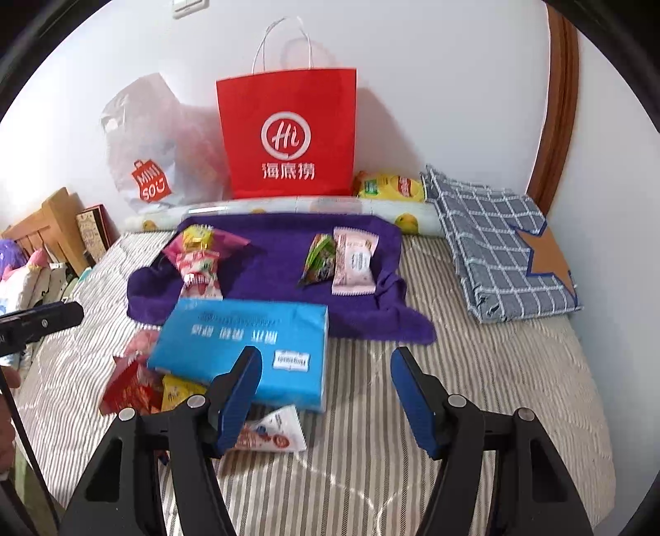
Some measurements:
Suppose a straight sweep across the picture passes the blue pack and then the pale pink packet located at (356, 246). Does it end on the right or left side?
right
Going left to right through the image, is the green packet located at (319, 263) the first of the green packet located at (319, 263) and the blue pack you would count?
no
